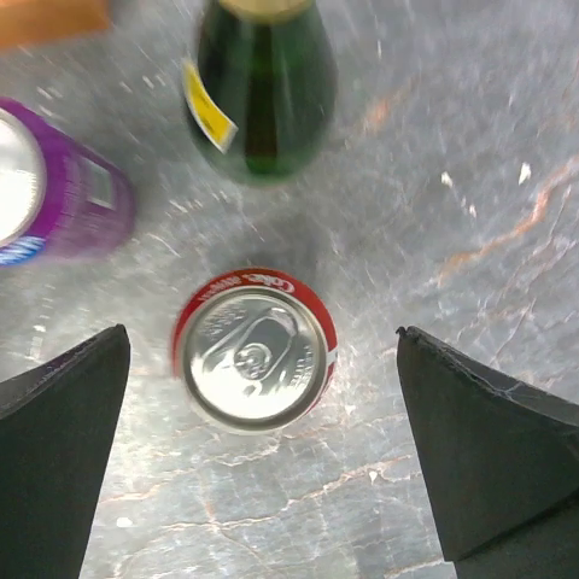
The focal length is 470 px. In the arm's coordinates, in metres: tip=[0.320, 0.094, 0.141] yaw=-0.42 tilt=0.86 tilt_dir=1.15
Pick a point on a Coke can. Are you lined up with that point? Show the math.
Coke can: at (252, 340)
Where the gripper would land if it went straight down: (262, 337)
Error right in the picture ≈ -0.003 m
Error up in the picture ≈ -0.001 m
Picture right, in the arm's axes = (cos(yaw), sin(yaw)) = (cos(-0.42), sin(-0.42)) = (0.913, -0.408)
Picture up, in the arm's axes = (-sin(yaw), cos(yaw)) = (0.408, 0.913)
Move = error right × picture right + error up × picture up = -0.003 × (0.913, -0.408) + (-0.001) × (0.408, 0.913) = (-0.003, 0.000) m
Target = tip + move = (0.320, 0.094) + (-0.003, 0.000) = (0.317, 0.094) m
Distance to move = √((-0.003)² + 0.000²) = 0.003 m
Lined up (within 0.02 m)? 0.003 < 0.02, so yes
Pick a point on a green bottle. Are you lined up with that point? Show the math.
Green bottle: at (261, 85)
Where the gripper would land if it went straight down: (262, 337)
Error right in the picture ≈ 0.000 m
Error up in the picture ≈ 0.080 m
Picture right, in the arm's axes = (cos(yaw), sin(yaw)) = (cos(-0.42), sin(-0.42)) = (0.913, -0.408)
Picture up, in the arm's axes = (-sin(yaw), cos(yaw)) = (0.408, 0.913)
Move = error right × picture right + error up × picture up = 0.000 × (0.913, -0.408) + 0.080 × (0.408, 0.913) = (0.033, 0.073) m
Target = tip + move = (0.320, 0.094) + (0.033, 0.073) = (0.353, 0.167) m
Distance to move = √(0.033² + 0.073²) = 0.080 m
Lined up (within 0.02 m)? 0.080 ≥ 0.02, so no
